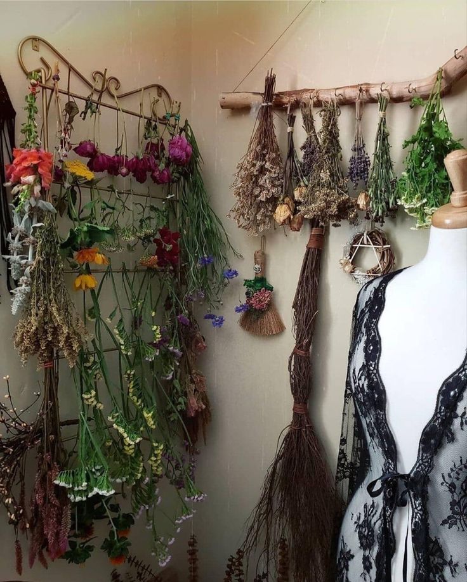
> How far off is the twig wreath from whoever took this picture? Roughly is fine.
Its depth is about 1.8 metres.
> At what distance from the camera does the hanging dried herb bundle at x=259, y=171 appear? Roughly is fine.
I'd estimate 1.9 metres.
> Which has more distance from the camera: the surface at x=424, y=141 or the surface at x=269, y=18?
The surface at x=269, y=18 sits farther back.
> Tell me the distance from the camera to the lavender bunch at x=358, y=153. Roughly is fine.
1.8 metres.
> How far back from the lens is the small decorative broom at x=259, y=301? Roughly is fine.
2.0 metres from the camera.
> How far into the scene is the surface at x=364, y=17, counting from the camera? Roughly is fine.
1.8 metres.
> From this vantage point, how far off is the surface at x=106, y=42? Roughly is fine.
Looks like 1.9 metres.
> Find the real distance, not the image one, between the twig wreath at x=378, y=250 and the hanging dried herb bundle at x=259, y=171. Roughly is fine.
Just about 0.4 metres.
